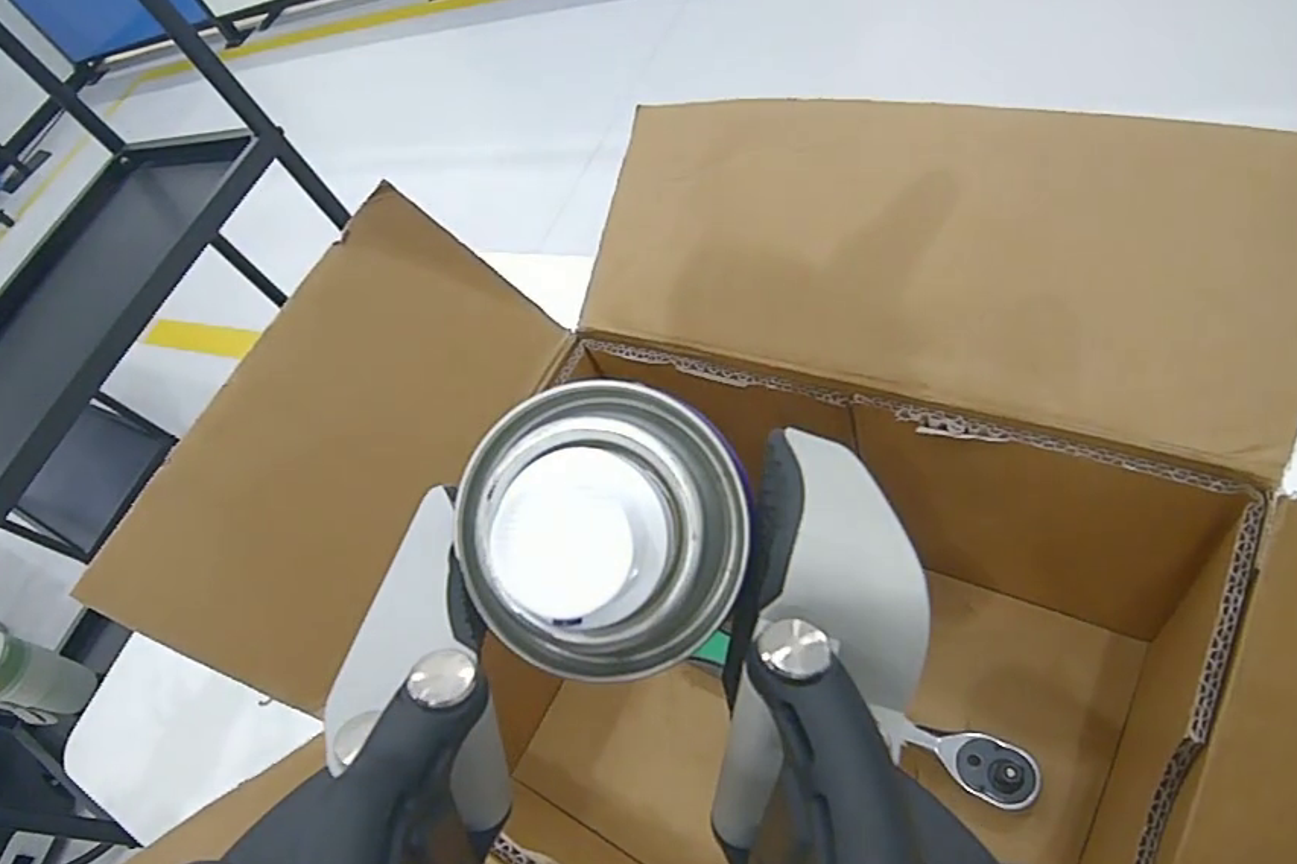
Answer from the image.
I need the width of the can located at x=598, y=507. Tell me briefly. For the can located at x=598, y=507, the width is 4.1 cm.
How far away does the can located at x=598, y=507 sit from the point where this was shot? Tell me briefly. The camera sees the can located at x=598, y=507 at a depth of 9.1 cm.
